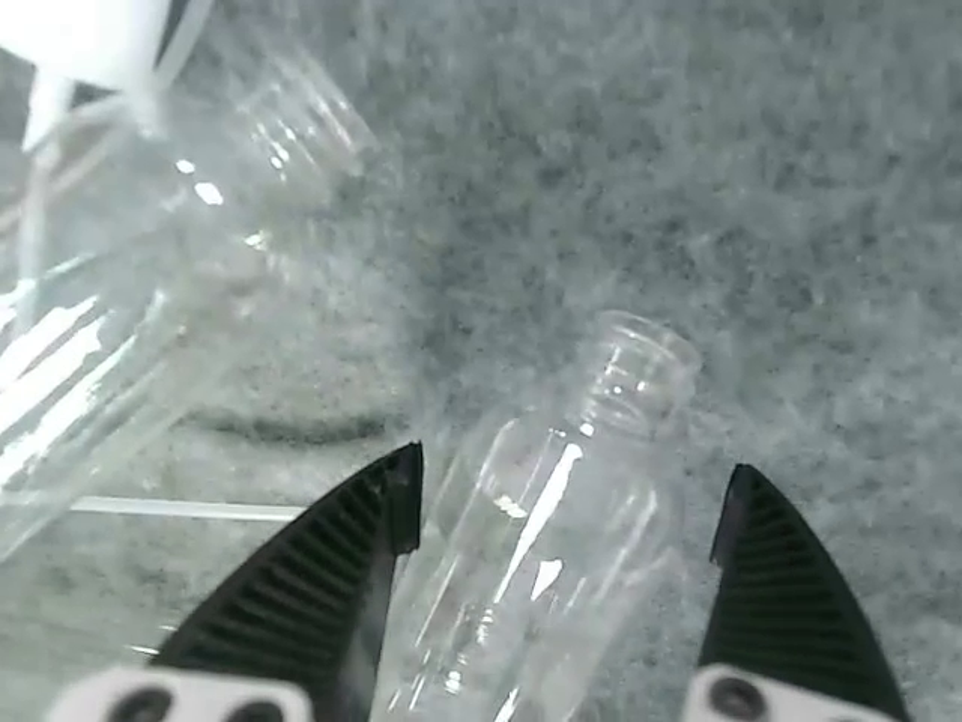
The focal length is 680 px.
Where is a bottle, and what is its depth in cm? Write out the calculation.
Position in the image: (556, 515)
Edge pixels: (442, 487), (649, 584)
Span in pixels = sqrt((649 - 442)^2 + (584 - 487)^2) = 229 px
Real span ≈ 5.1 cm
Depth = focal length * real span / span in pixels = 680 * 5.1 / 229 = 15.1 cm
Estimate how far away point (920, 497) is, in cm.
14.0
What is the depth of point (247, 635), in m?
0.083
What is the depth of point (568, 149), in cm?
12.0
